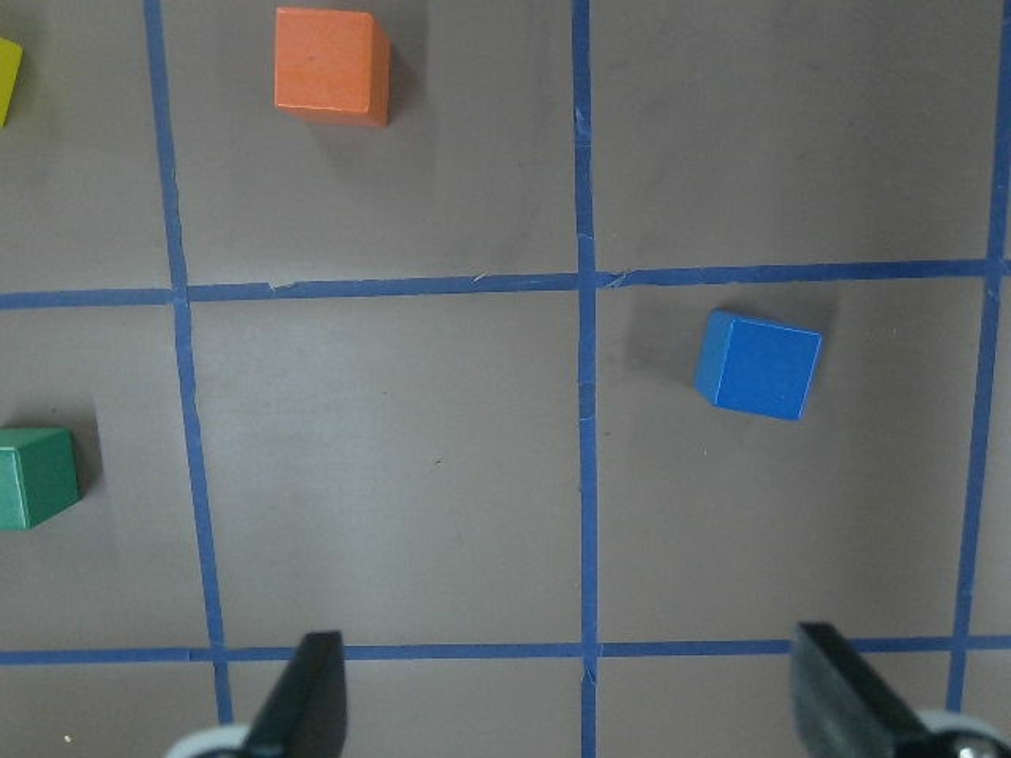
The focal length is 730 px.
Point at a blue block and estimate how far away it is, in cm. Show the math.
Position in the image: (755, 367)
Edges: (702, 354), (812, 379)
Span in the image = sqrt((812 - 702)^2 + (379 - 354)^2) = 113 px
Real span ≈ 6.1 cm
Distance from the camera = focal length * real span / span in the image = 730 * 6.1 / 113 = 39.4 cm
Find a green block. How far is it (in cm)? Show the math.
Position in the image: (37, 457)
Edges: (39, 428), (39, 523)
Span in the image = 523 - 428 = 95 px
Real span ≈ 5.7 cm
Distance from the camera = focal length * real span / span in the image = 730 * 5.7 / 95 = 43.8 cm
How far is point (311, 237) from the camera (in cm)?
43.6
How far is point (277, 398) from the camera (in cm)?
45.4
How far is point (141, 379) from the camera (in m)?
0.455
